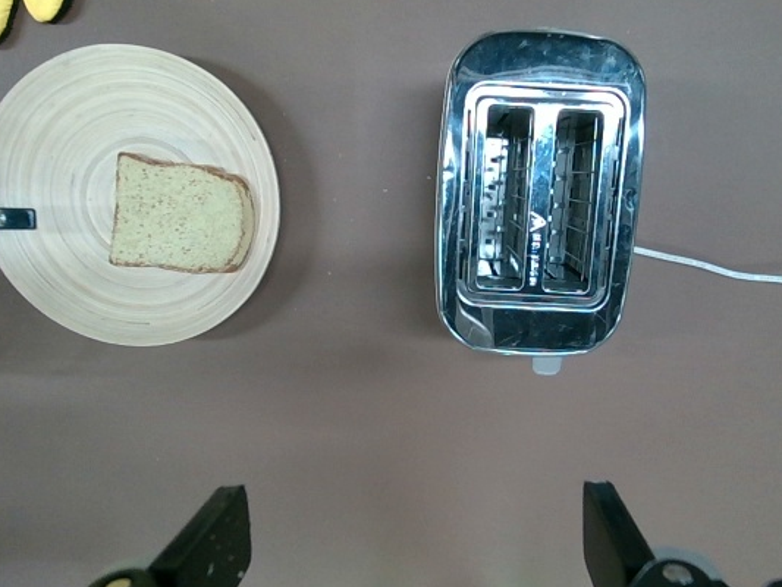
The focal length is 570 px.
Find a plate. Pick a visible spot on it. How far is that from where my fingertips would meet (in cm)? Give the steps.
Where the fingertips would meet: pixel (416, 493), depth ≈ 16.4 cm
Plate: pixel (100, 101), depth ≈ 56.9 cm
Forward = object depth − fingertip depth = 56.9 − 16.4 = 40.5 cm
Right of the fingertips ≈ -34.7 cm
Down from the fingertips ≈ -24.7 cm
Total distance = √(forward² + right² + down²) = √(40.5² + (-34.7)² + (-24.7)²) = 58.8 cm
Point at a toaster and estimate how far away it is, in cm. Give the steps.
Location: (540, 168)
Edges: (528, 356), (549, 31)
Apparent span = √((549 − 528)² + (356 − 31)²) = 326 px
True span ≈ 24.7 cm
Distance = focal length × true span / apparent span = 570 × 24.7 / 326 = 43.2 cm
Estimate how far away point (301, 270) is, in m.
0.628
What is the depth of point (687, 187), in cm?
60.6
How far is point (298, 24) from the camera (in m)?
0.580
